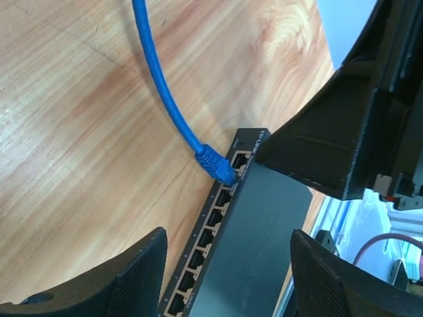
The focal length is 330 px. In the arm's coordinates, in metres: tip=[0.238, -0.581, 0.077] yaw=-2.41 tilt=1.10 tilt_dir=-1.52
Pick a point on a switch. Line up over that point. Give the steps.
Switch: at (250, 275)
Going straight down, the gripper lands at: (144, 220)
Error right in the image ≈ 0.074 m
Error up in the image ≈ -0.046 m
Image right, in the arm's axes = (cos(yaw), sin(yaw)) = (cos(-2.41), sin(-2.41)) = (-0.744, -0.668)
Image up, in the arm's axes = (-sin(yaw), cos(yaw)) = (0.668, -0.744)
Move = error right * image right + error up * image up = 0.074 * (-0.744, -0.668) + (-0.046) * (0.668, -0.744) = (-0.086, -0.015) m
Target = tip + move = (0.238, -0.581) + (-0.086, -0.015) = (0.152, -0.596) m
Distance to move = sqrt((-0.086)^2 + (-0.015)^2) = 0.087 m
Lined up before moving (within 0.02 m)? 0.087 >= 0.02, so no
